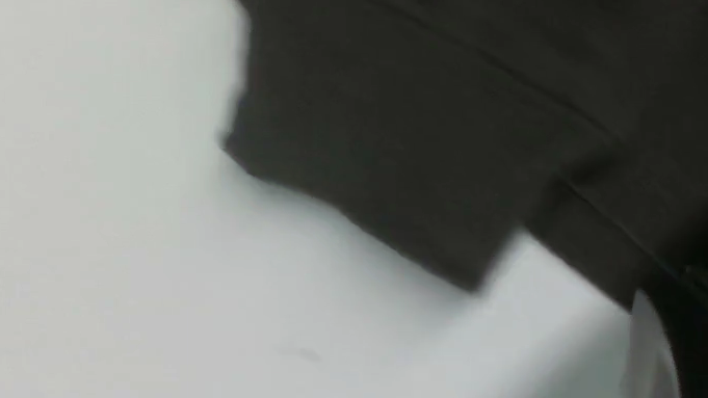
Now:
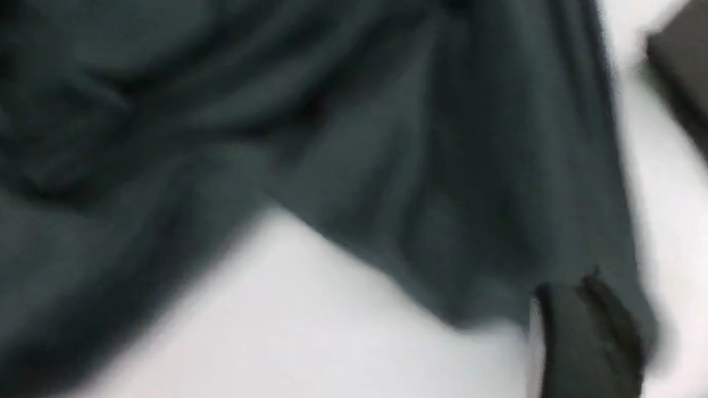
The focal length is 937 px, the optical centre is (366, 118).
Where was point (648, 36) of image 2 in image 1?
out of view
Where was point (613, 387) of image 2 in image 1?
on the gripper
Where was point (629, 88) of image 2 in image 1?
out of view
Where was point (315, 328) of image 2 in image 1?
out of view
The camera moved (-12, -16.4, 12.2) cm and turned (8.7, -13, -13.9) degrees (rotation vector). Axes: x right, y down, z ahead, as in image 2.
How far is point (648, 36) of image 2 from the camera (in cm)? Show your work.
Match in image 1: out of view, so can't triangulate
Depth ≈ 20.2 cm
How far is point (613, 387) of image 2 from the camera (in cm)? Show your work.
Match in image 1: it moves with the camera, so can't triangulate
Depth ≈ 9.1 cm
